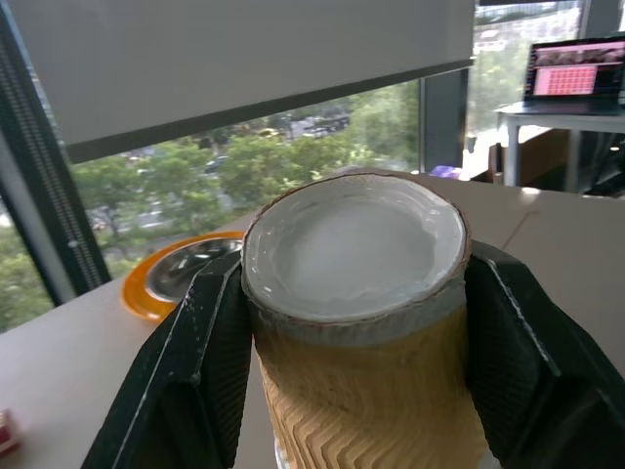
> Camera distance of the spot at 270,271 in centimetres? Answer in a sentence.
It's roughly 8.4 cm from the lens.
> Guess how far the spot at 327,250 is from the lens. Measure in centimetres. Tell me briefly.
Looks like 8.8 cm.
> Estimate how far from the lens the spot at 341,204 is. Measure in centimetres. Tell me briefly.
Roughly 9.9 cm from the viewpoint.
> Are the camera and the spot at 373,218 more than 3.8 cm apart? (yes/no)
yes
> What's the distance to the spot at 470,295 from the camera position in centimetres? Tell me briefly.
About 7.8 cm from the camera.
